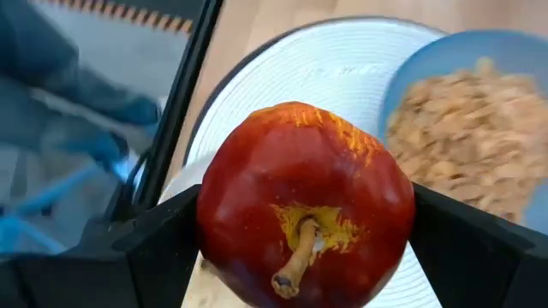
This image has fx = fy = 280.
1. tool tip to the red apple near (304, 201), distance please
1.3 in
